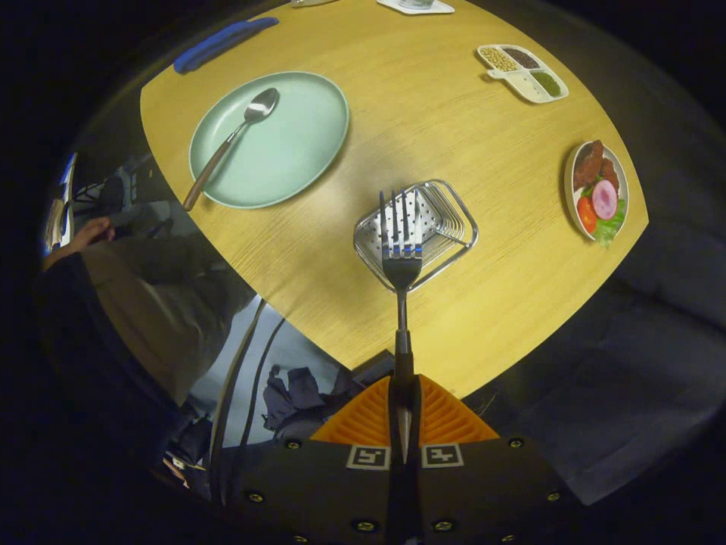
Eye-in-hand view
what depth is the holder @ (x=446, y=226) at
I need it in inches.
Approx. 11.2 inches
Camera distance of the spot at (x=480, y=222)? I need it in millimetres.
Approx. 288 millimetres
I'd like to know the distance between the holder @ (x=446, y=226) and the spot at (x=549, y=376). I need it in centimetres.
Approx. 56.5 centimetres
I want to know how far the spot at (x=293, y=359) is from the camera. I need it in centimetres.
Approx. 118.3 centimetres
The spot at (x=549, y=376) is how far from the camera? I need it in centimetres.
Approx. 46.0 centimetres
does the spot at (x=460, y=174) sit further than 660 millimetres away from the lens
No
